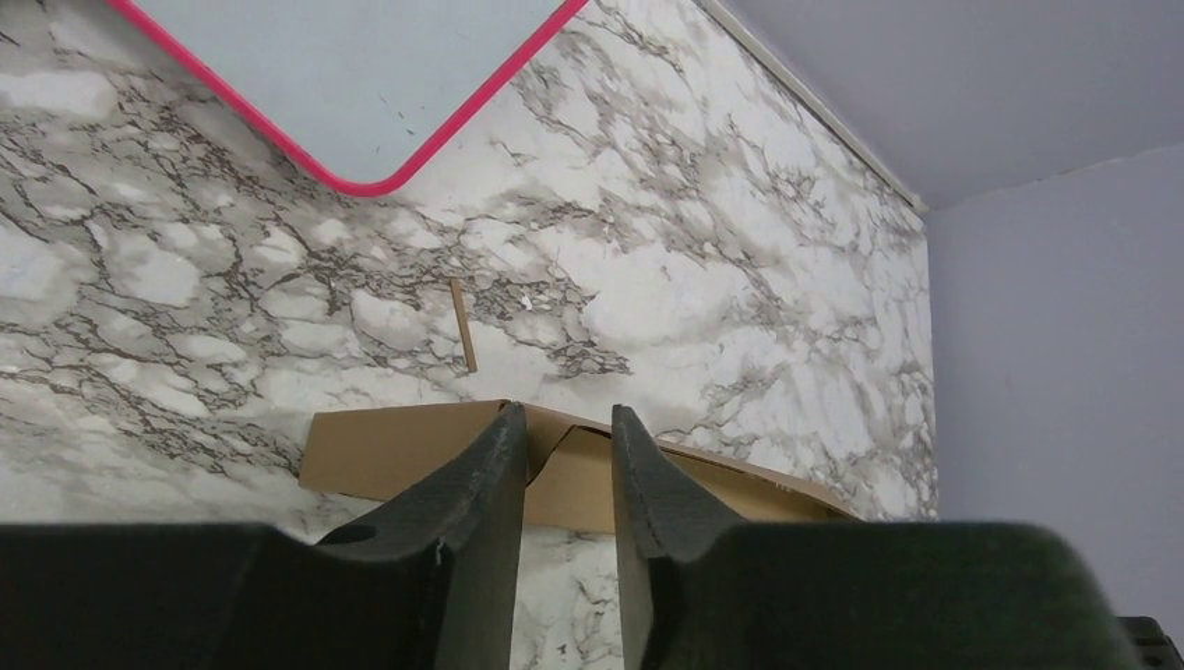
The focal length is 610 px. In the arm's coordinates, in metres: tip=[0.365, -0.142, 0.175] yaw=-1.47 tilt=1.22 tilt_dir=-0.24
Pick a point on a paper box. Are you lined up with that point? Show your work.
Paper box: at (376, 450)
Going straight down, the gripper lands at: (442, 430)
Offset right in the picture: about -0.008 m
Offset up in the picture: about -0.005 m
Picture right, in the arm's axes = (cos(yaw), sin(yaw)) = (cos(-1.47), sin(-1.47)) = (0.101, -0.995)
Picture up, in the arm's axes = (-sin(yaw), cos(yaw)) = (0.995, 0.101)
Move = offset right * picture right + offset up * picture up = -0.008 * (0.101, -0.995) + (-0.005) * (0.995, 0.101) = (-0.006, 0.007) m
Goal = tip + move = (0.365, -0.142) + (-0.006, 0.007) = (0.359, -0.135) m
Distance to move = sqrt((-0.006)^2 + 0.007^2) = 0.009 m
Lined up (within 0.02 m)? 0.009 < 0.02, so yes
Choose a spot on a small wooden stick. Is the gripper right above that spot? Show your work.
Small wooden stick: at (454, 282)
Going straight down, the gripper lands at: (442, 430)
Offset right in the picture: about 0.055 m
Offset up in the picture: about 0.085 m
Picture right, in the arm's axes = (cos(yaw), sin(yaw)) = (cos(-1.47), sin(-1.47)) = (0.101, -0.995)
Picture up, in the arm's axes = (-sin(yaw), cos(yaw)) = (0.995, 0.101)
Move = offset right * picture right + offset up * picture up = 0.055 * (0.101, -0.995) + 0.085 * (0.995, 0.101) = (0.090, -0.046) m
Goal = tip + move = (0.365, -0.142) + (0.090, -0.046) = (0.455, -0.188) m
Distance to move = sqrt(0.090^2 + (-0.046)^2) = 0.101 m
Lined up (within 0.02 m)? 0.101 >= 0.02, so no
